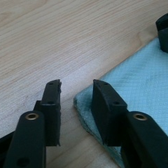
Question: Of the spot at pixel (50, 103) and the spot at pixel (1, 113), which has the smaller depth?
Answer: The spot at pixel (50, 103)

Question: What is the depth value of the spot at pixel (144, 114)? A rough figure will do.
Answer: About 73 mm

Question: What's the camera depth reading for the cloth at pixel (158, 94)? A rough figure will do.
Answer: About 112 mm

